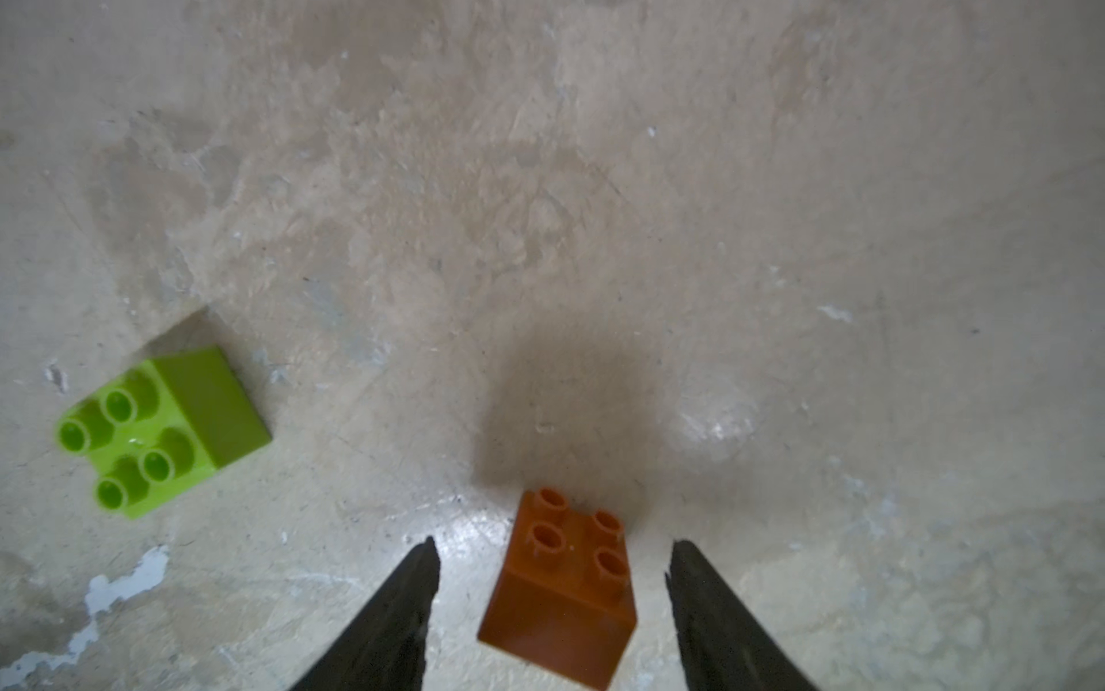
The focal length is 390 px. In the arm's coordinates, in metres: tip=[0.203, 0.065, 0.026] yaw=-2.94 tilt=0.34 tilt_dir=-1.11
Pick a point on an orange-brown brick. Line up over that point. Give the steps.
Orange-brown brick: pixel (561, 610)
Going straight down, the gripper lands at: (552, 565)
Gap right in the image ≈ 0.003 m
Gap up in the image ≈ -0.001 m
Image right, in the arm's axes = (cos(yaw), sin(yaw)) = (cos(-2.94), sin(-2.94)) = (-0.980, -0.200)
Image up, in the arm's axes = (-sin(yaw), cos(yaw)) = (0.200, -0.980)
Move = gap right × image right + gap up × image up = 0.003 × (-0.980, -0.200) + (-0.001) × (0.200, -0.980) = (-0.003, 0.000) m
Target = tip + move = (0.203, 0.065) + (-0.003, 0.000) = (0.200, 0.065) m
Length of the move = √((-0.003)² + 0.000²) = 0.003 m
Lined up before the move (within 0.02 m)? 0.003 < 0.02, so yes
